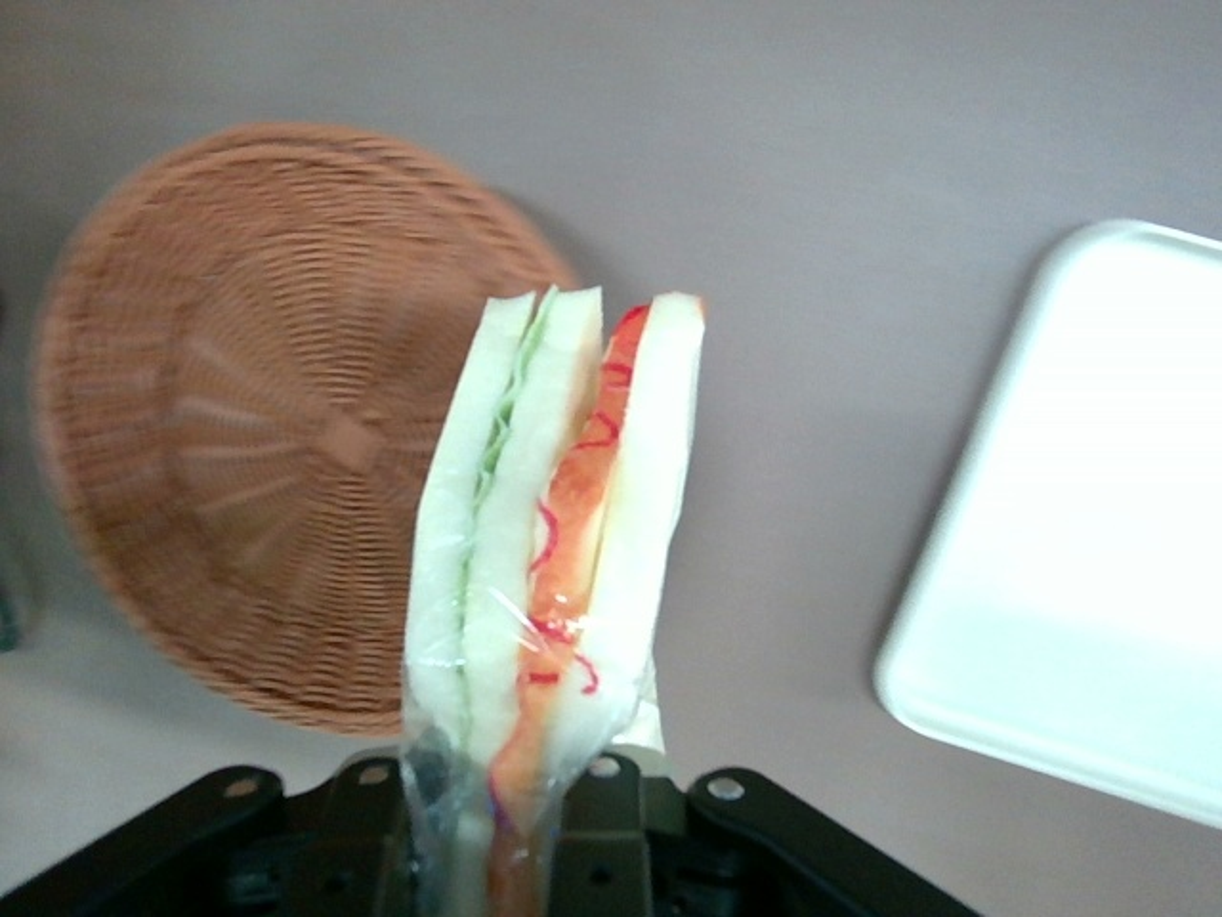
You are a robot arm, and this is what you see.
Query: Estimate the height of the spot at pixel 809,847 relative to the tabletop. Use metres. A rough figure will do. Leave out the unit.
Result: 0.29
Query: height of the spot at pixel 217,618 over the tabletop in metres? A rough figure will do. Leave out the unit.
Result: 0.03
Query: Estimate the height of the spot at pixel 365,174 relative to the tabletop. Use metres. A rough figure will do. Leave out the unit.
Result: 0.05
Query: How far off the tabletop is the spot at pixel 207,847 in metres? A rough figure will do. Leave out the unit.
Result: 0.30
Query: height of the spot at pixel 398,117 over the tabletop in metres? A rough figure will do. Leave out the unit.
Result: 0.00
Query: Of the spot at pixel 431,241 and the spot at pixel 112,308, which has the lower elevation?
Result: spot at pixel 431,241
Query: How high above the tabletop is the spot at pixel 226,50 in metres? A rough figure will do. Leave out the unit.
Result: 0.00
